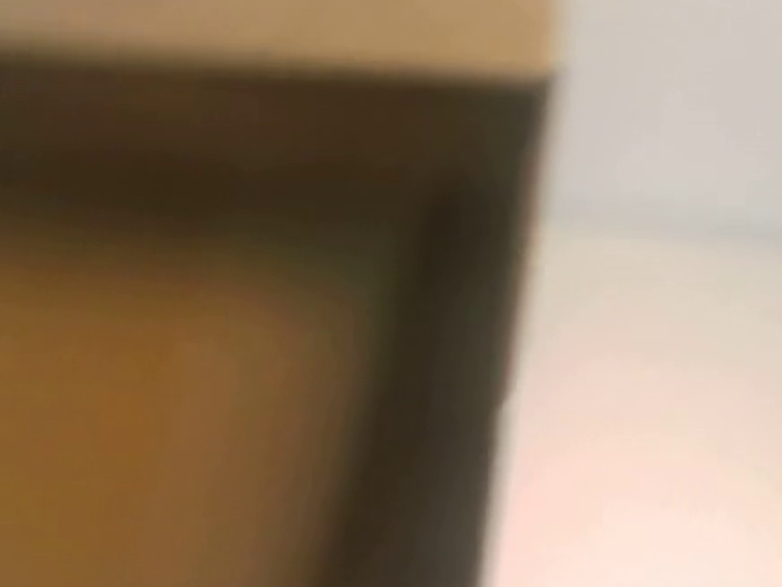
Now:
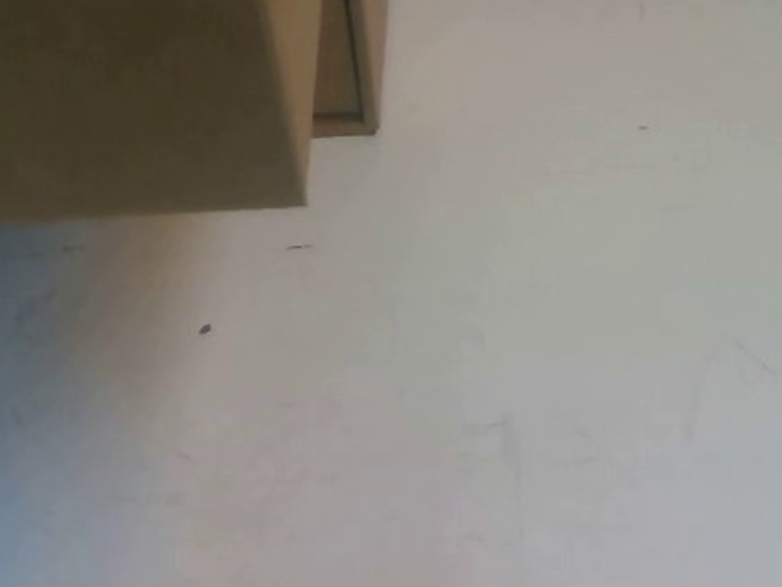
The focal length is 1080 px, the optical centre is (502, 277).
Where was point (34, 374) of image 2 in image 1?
out of view
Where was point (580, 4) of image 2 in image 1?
[667, 479]
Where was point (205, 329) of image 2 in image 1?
out of view
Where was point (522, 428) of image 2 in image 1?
out of view
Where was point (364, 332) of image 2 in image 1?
out of view
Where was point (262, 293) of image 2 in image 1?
out of view
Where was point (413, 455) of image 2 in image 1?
out of view
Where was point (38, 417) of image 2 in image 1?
out of view
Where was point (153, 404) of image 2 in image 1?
out of view
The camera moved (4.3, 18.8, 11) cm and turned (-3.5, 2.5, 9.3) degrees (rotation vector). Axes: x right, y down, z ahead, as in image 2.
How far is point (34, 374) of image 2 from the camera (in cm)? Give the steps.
Same point in image 1: out of view, so can't triangulate
Estimated depth: about 33.1 cm
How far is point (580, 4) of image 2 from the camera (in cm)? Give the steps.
Same point in image 1: (667, 479)
Lens distortion: small
With the camera's turn undone = (667, 479) rotated by (3.5, -2.5, -9.3) degrees = (643, 386)
Shift in y = 386 - 4 = 382 px
Pixels from centre = 386 - 277 = 109 px
Depth = (focal length * move down - pixels from centre * move ahead) / shift = (1080 * 18.8 - 109 * 11) / 382 = (20304 - 1199) / 382 = 19105 / 382 = 50.0 cm
